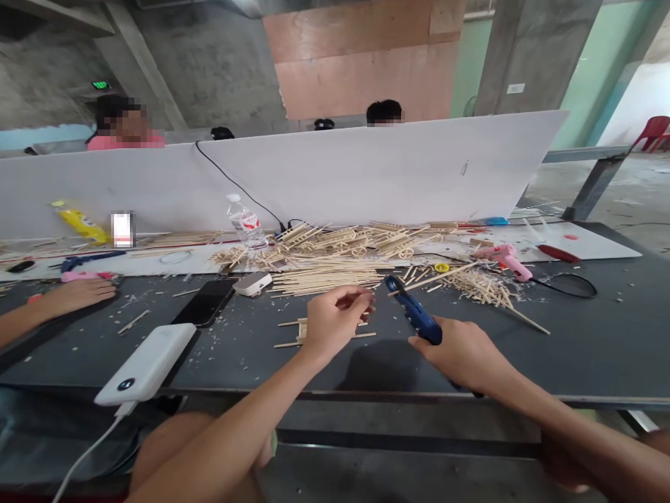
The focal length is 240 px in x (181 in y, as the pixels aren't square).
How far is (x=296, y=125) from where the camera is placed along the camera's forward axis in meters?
3.658

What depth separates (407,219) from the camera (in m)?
0.875

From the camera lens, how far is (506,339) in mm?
383

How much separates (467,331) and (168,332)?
0.487 meters

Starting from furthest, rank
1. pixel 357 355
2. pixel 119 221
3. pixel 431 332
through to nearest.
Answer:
pixel 119 221
pixel 357 355
pixel 431 332

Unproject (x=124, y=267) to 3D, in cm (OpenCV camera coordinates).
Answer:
(-65.8, 6.5, 80.8)

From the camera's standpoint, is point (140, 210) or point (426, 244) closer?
point (426, 244)

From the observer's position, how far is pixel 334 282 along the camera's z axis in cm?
56.3

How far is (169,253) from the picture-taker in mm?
857

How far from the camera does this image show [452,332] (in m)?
0.274

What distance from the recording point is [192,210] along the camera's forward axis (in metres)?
0.924

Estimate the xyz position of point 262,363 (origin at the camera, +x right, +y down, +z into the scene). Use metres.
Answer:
(-0.115, 0.237, 0.400)

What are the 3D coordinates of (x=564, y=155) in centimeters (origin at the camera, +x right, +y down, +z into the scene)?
(62.0, -34.5, 59.7)

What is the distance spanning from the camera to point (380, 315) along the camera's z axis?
0.457m

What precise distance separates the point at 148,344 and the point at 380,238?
578 mm

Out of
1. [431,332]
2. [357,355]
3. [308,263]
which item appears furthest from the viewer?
[308,263]

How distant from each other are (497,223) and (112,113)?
7.393 ft

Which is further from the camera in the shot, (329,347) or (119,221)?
(119,221)

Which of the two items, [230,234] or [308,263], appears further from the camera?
[230,234]

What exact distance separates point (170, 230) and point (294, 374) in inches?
42.01

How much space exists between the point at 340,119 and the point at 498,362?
335.1cm

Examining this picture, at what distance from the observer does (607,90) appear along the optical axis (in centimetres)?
546.0

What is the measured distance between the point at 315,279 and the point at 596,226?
0.902m
